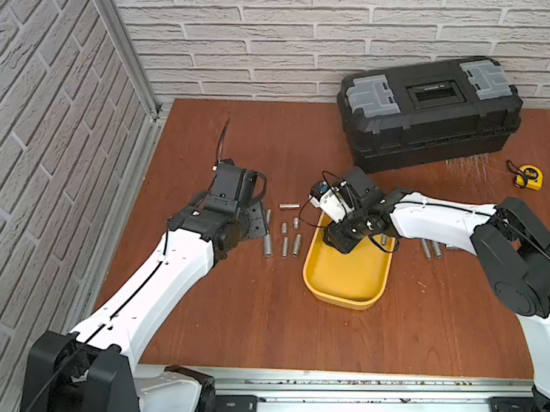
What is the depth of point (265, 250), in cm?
94.8
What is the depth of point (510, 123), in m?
1.048
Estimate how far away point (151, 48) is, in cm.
112.1
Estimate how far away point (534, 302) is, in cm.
53.4
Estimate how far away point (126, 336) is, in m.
0.436
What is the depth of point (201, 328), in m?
0.857
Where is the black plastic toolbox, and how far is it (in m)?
(415, 115), 0.985 m
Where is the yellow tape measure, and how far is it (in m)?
(529, 177), 1.061 m
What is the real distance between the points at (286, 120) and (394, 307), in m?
0.576
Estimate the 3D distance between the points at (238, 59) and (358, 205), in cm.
58.3
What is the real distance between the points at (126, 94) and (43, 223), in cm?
42.8
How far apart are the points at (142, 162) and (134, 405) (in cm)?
80.0
